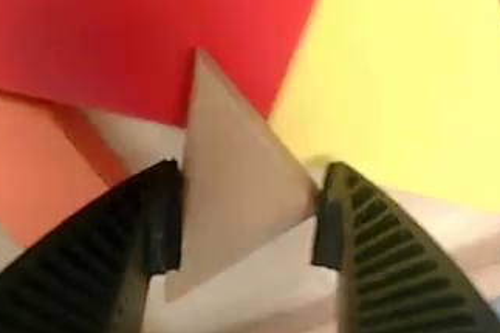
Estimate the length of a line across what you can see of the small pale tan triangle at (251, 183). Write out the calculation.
Physical size: about 2.4 cm
Edge pixels: (184, 175), (315, 192)
Size in the image = sqrt((315 - 184)^2 + (192 - 175)^2) = 132 px
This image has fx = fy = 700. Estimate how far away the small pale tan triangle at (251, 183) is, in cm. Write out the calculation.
Depth = focal length * physical size / size in the image = 700 * 2.4 / 132 = 12.7 cm
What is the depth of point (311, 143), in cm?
15.5
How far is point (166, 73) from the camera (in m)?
0.139
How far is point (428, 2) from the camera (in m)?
0.135
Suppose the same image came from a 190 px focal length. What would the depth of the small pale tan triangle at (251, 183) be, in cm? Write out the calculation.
Depth = focal length * physical size / size in the image = 190 * 2.4 / 132 = 3.5 cm
